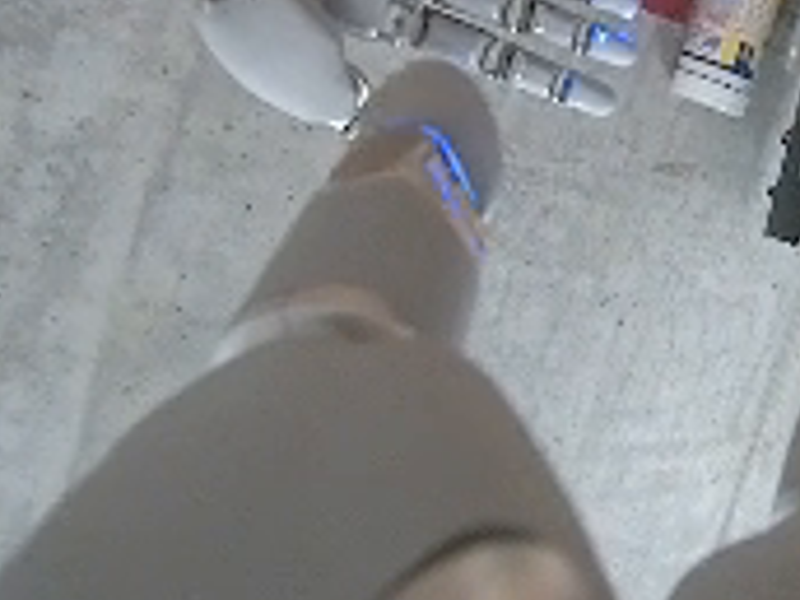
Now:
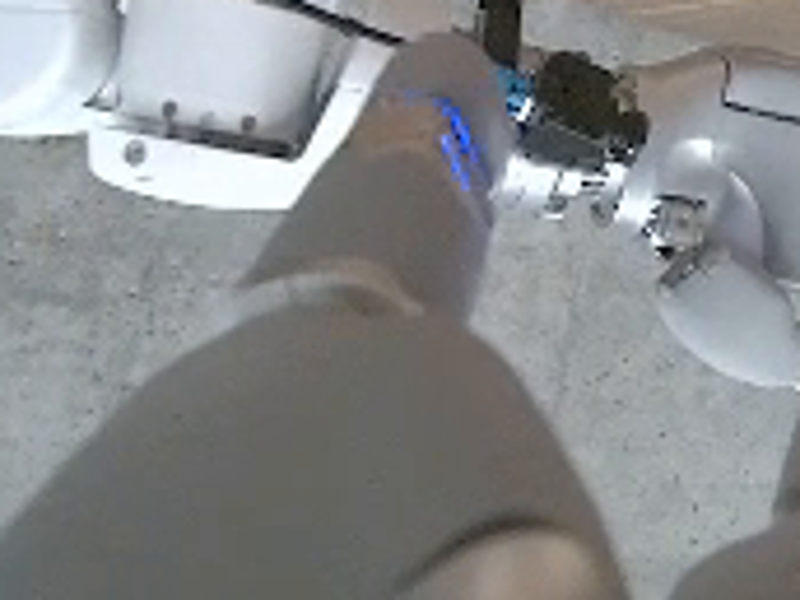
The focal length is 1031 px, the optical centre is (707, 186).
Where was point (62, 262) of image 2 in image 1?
out of view
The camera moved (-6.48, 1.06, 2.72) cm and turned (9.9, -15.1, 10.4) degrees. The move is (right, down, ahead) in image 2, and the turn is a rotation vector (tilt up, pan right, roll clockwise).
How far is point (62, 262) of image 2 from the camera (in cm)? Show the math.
Match in image 1: out of view, so can't triangulate
Depth by eye ≈ 73.5 cm
